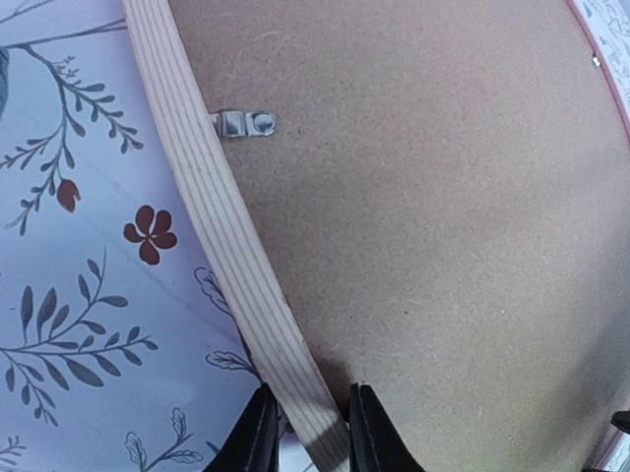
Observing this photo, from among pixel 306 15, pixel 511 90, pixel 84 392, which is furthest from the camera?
pixel 511 90

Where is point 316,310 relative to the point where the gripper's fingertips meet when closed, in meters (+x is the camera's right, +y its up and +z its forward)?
(0.001, 0.028, 0.006)

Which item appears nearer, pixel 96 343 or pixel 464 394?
pixel 96 343

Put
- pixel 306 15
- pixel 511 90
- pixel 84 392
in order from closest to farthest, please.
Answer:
pixel 84 392, pixel 306 15, pixel 511 90

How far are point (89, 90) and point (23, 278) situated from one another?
2.58 inches

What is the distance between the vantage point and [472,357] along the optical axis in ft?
0.365

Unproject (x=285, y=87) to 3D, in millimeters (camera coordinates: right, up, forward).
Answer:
(-9, 48, 103)

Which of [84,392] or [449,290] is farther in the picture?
[449,290]

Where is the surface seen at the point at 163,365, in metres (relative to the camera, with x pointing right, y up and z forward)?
(-0.046, -0.041, 0.091)

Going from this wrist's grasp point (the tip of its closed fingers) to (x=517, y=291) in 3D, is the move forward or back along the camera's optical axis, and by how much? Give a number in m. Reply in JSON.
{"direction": "forward", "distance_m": 0.026}

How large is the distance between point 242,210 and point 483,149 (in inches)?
3.85

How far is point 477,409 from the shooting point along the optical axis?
111mm

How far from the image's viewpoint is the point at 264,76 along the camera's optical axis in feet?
0.334

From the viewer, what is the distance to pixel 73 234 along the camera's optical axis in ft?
0.282

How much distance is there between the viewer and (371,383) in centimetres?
10.2

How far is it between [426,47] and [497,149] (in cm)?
5.2

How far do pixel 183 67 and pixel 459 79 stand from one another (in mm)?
108

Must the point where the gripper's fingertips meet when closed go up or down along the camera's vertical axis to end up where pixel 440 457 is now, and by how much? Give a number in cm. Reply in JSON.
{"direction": "down", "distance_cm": 3.9}

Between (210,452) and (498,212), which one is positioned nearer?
(210,452)

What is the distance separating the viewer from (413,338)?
0.106 metres

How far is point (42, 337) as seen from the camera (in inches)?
3.13

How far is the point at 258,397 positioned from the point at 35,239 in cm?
8.4

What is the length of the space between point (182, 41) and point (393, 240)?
99 millimetres

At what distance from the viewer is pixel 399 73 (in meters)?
0.114

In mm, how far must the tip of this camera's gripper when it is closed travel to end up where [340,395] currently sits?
11

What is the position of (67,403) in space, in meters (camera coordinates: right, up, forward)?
(-0.080, -0.056, 0.079)

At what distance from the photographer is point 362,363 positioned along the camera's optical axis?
0.102 meters
